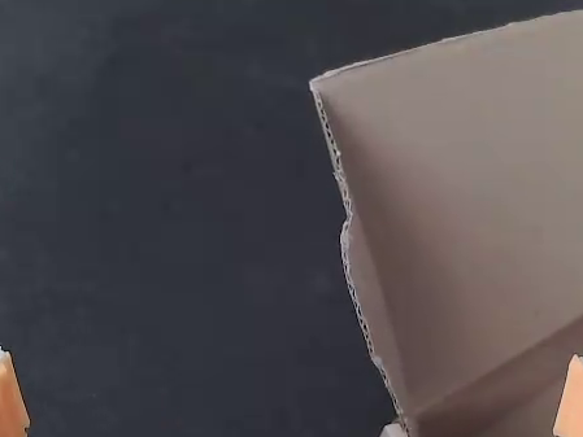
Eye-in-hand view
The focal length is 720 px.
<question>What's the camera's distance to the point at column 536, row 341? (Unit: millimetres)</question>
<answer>277mm</answer>
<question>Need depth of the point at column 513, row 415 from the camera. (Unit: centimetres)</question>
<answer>34.9cm</answer>
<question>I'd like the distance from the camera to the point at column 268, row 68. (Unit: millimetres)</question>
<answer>520mm</answer>
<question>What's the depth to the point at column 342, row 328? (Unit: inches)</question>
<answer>15.1in</answer>
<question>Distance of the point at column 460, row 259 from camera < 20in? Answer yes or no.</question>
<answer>yes</answer>
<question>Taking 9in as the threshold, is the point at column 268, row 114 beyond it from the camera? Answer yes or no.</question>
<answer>yes</answer>
